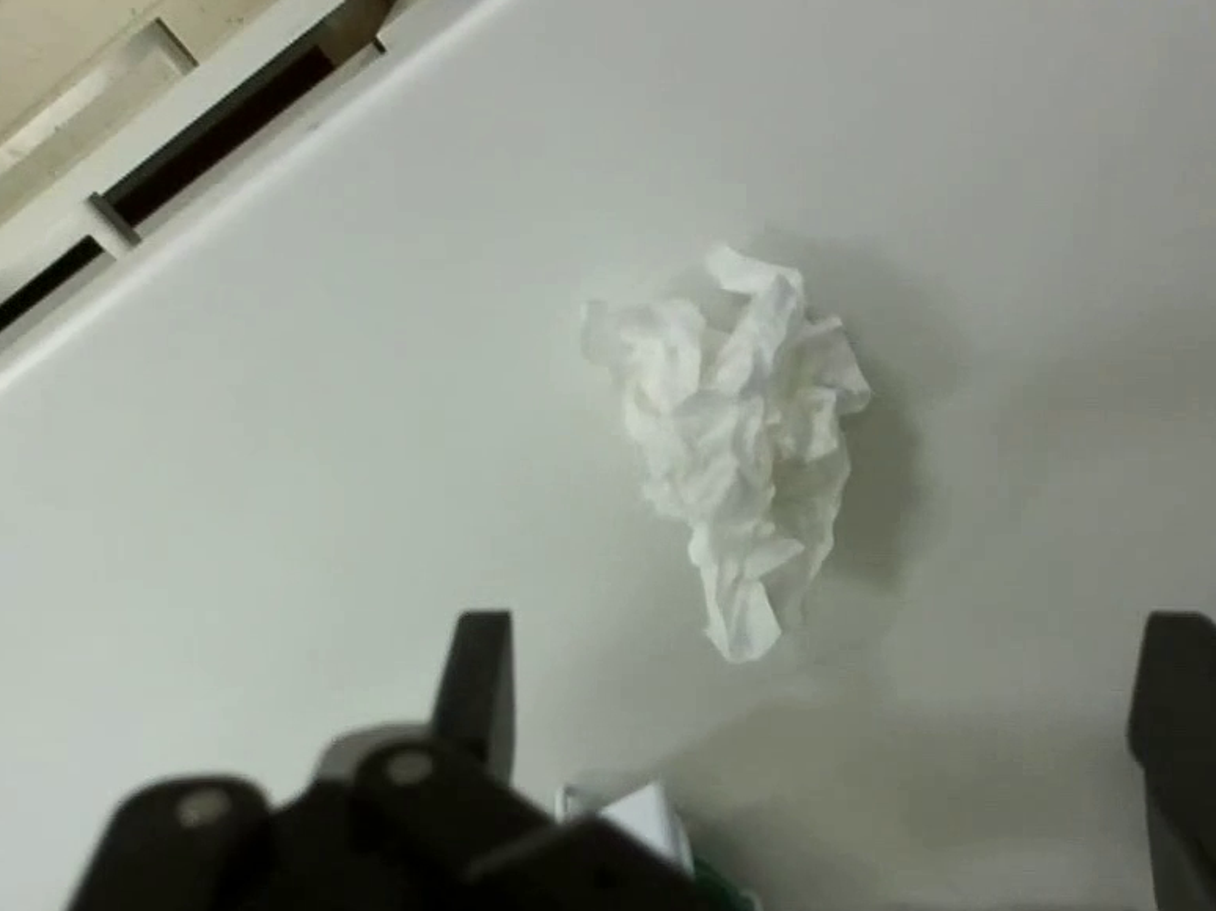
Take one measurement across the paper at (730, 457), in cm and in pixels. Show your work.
Real span ≈ 5.3 cm
Endpoints: (643, 496), (869, 397)
Span in pixels = √((869 - 643)² + (496 - 397)²) = 247 px
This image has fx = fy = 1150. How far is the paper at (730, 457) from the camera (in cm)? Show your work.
Depth = focal length × real span / span in pixels = 1150 × 5.3 / 247 = 24.7 cm
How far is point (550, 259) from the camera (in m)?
0.234
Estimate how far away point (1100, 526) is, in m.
0.284
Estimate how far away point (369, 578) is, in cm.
27.6
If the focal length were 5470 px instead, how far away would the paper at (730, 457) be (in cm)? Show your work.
Depth = focal length × real span / span in pixels = 5470 × 5.3 / 247 = 117.4 cm
